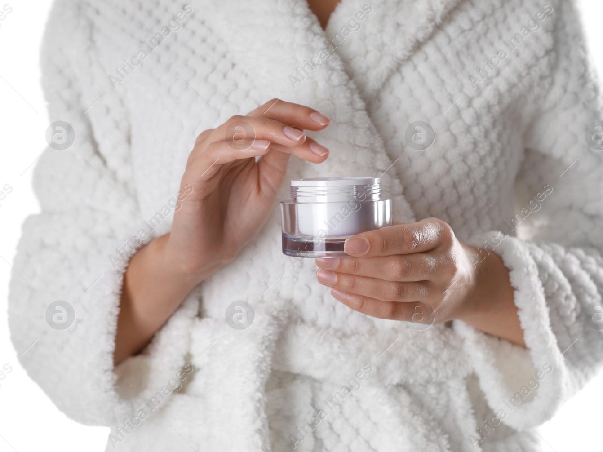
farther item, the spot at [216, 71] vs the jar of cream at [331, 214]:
the spot at [216, 71]
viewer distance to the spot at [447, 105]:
550 millimetres
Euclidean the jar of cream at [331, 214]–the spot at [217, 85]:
158 millimetres
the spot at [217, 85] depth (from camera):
529 millimetres
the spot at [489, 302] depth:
518 millimetres
